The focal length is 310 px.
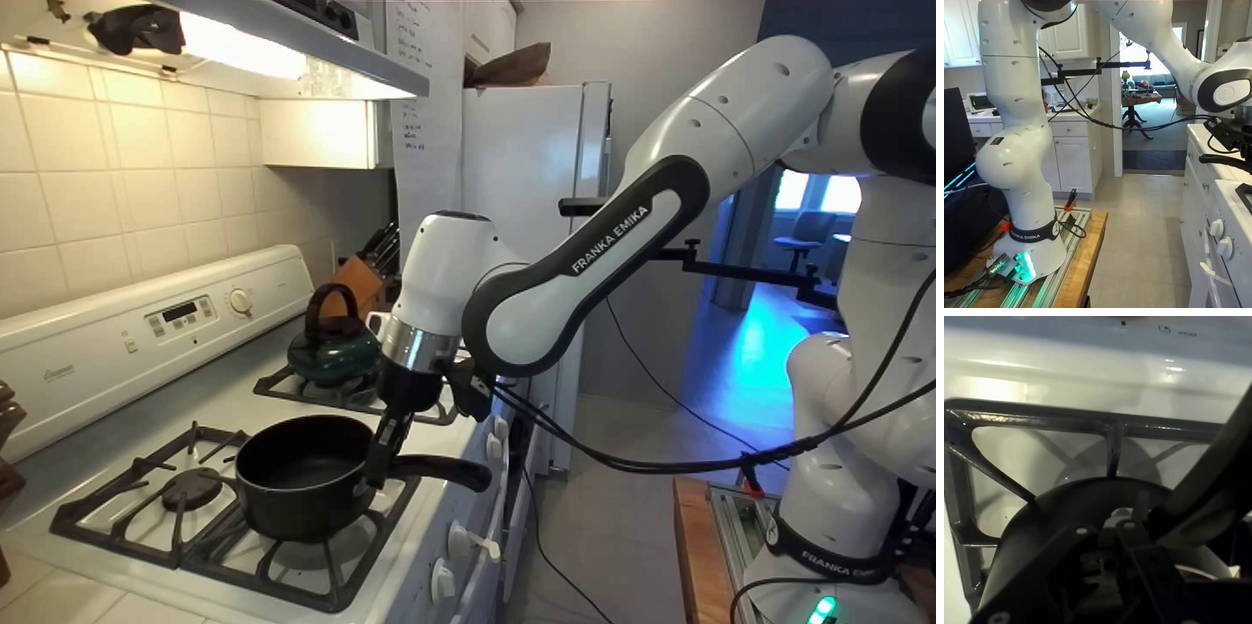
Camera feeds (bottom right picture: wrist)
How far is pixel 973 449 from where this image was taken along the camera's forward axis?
0.224 meters

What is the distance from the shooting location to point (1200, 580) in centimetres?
9.7

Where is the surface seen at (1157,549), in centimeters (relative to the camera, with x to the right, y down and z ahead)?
(1.9, 2.6, 10.2)

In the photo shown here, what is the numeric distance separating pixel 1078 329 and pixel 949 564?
10.15 inches

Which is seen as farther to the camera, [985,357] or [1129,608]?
[985,357]

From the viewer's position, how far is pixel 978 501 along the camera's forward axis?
0.295 metres

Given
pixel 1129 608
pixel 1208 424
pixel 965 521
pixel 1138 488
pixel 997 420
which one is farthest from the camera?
pixel 965 521

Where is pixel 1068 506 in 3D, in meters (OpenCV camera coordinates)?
(-0.018, 0.022, 0.194)

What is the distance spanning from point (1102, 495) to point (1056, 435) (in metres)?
0.096

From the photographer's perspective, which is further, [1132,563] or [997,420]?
[997,420]

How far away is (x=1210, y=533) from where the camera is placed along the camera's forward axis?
0.401 feet

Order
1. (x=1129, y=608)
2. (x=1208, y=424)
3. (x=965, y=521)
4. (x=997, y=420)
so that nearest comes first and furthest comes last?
(x=1129, y=608) < (x=997, y=420) < (x=1208, y=424) < (x=965, y=521)

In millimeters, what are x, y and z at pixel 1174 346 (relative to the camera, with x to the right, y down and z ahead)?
(57, -92, 230)

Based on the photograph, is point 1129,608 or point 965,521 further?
point 965,521

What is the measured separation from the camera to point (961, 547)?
0.301 m

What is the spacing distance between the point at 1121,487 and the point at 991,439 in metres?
0.123

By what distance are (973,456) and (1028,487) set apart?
86 millimetres

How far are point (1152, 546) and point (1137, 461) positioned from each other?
19.8 cm

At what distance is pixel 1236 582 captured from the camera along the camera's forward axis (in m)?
0.094

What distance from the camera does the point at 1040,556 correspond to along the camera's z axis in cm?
10.7

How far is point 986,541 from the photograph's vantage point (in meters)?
0.274

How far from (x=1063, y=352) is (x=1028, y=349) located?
0.022 m

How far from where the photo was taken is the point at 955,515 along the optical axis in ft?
0.906
